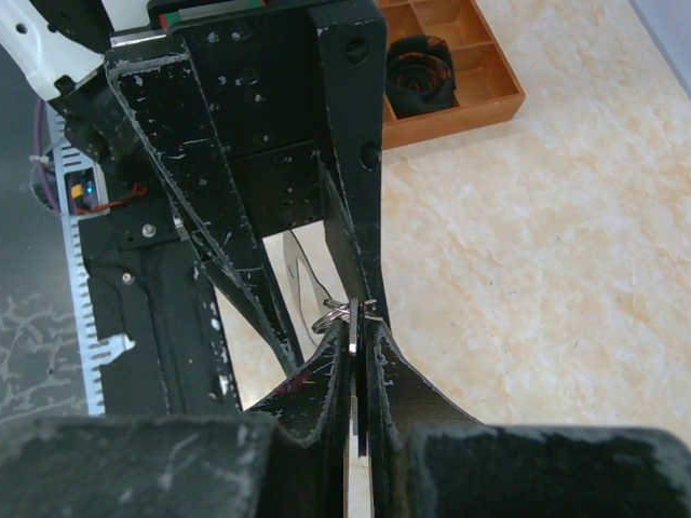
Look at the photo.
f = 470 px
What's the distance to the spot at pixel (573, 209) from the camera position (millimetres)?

566 mm

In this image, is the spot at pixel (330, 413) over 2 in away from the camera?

yes

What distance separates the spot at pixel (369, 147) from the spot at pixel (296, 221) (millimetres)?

58 mm

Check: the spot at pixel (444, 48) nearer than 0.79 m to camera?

yes

